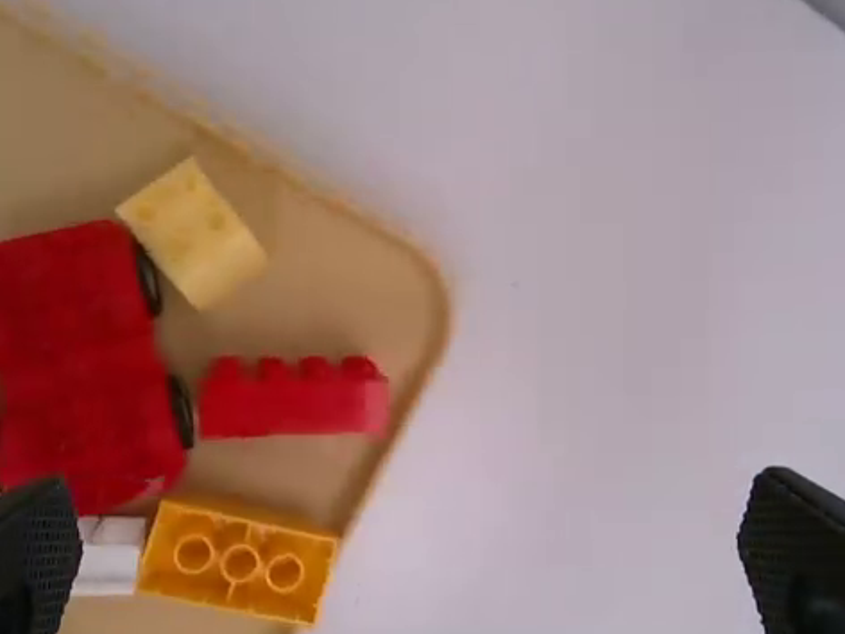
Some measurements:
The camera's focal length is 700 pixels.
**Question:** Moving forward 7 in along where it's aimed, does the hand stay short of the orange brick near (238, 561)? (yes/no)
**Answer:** no

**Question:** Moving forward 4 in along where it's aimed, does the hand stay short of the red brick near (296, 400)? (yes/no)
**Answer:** yes

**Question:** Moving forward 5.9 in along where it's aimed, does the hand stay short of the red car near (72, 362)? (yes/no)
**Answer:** no

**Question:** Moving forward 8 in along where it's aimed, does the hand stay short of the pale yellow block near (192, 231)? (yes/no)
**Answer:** no

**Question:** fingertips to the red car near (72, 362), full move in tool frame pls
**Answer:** left 11.0 cm, down 5.7 cm and forward 11.8 cm

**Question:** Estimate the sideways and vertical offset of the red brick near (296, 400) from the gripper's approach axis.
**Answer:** left 3.9 cm and down 7.6 cm

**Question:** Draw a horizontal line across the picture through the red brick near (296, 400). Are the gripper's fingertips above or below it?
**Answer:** below

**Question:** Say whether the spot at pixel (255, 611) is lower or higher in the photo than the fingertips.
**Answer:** lower

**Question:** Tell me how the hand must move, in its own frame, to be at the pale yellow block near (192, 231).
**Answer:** left 7.7 cm, down 2.7 cm and forward 15.6 cm

